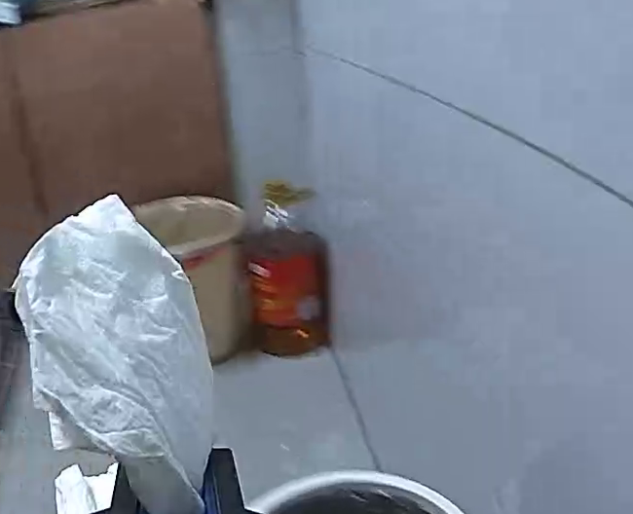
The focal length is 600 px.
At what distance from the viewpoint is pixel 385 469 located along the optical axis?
0.903 metres

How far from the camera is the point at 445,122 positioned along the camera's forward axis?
54.0 centimetres

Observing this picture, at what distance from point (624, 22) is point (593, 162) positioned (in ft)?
0.288

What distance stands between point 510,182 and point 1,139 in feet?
3.859

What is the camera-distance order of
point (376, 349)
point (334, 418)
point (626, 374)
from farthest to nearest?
point (334, 418), point (376, 349), point (626, 374)

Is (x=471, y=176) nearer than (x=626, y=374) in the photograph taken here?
No

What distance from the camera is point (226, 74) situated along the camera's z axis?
116.4cm

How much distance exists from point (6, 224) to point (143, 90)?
18.51 inches

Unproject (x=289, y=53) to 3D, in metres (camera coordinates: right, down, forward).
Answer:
(-0.038, -0.396, 1.123)

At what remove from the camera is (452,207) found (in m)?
0.558

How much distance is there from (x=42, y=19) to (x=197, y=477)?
129.3cm

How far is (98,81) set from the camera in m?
1.220

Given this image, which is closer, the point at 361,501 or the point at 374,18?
the point at 361,501

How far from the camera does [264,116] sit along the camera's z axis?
1174 mm

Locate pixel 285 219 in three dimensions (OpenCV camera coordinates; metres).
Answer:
(-0.058, -0.072, 1.152)

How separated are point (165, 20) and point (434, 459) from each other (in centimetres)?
102.6

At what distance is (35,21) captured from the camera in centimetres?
112.8

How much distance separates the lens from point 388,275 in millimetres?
790

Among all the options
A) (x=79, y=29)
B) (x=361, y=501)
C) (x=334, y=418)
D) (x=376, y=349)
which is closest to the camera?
(x=361, y=501)

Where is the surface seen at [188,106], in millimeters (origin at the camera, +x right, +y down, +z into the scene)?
(-275, -340, 1295)

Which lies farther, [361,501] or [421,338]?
[421,338]

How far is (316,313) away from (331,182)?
0.293m

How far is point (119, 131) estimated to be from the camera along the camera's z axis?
4.195 feet
